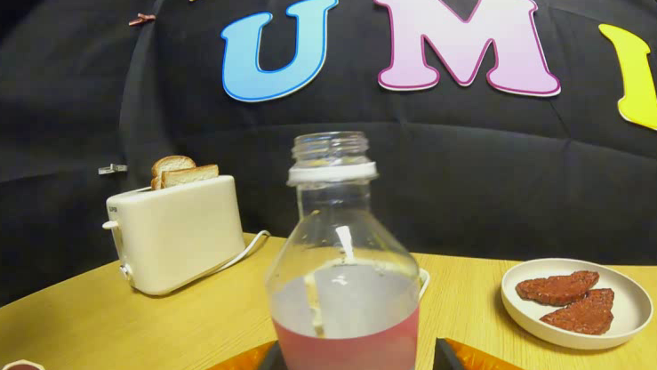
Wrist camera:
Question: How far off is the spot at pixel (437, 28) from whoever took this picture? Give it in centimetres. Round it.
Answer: 46 centimetres

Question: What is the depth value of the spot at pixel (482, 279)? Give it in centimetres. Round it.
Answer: 30 centimetres

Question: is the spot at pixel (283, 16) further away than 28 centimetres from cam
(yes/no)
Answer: yes

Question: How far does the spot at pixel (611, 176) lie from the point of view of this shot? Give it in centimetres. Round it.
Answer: 34 centimetres

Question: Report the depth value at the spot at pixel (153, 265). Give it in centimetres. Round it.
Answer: 33 centimetres

